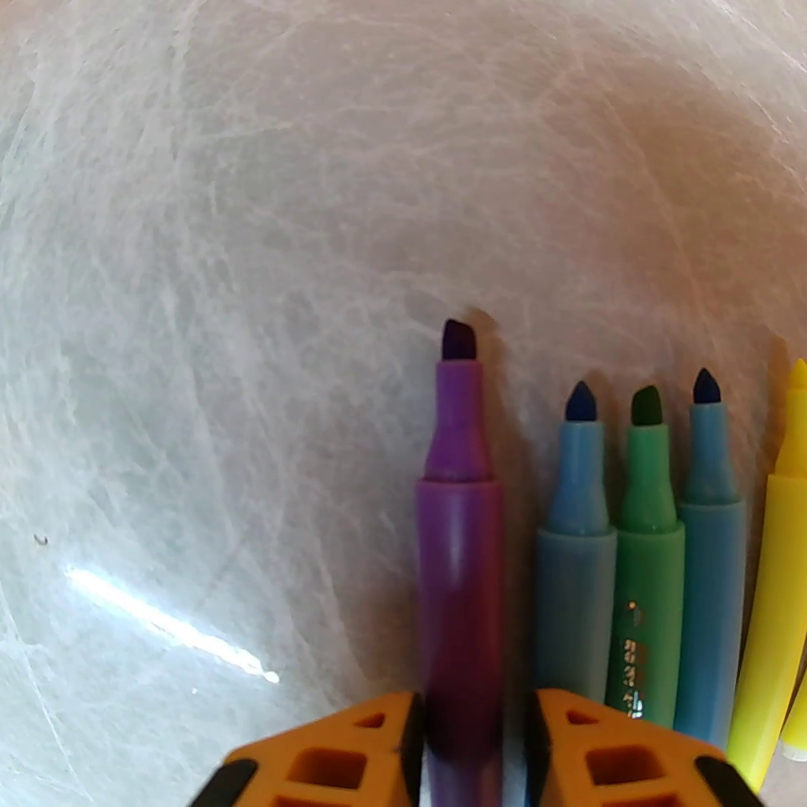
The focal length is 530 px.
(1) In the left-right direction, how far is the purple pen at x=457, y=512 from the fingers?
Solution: left by 0.3 cm
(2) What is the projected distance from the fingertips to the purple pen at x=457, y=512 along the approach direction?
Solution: 1.0 cm
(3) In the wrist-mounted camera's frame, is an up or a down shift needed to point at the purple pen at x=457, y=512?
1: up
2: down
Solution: 1
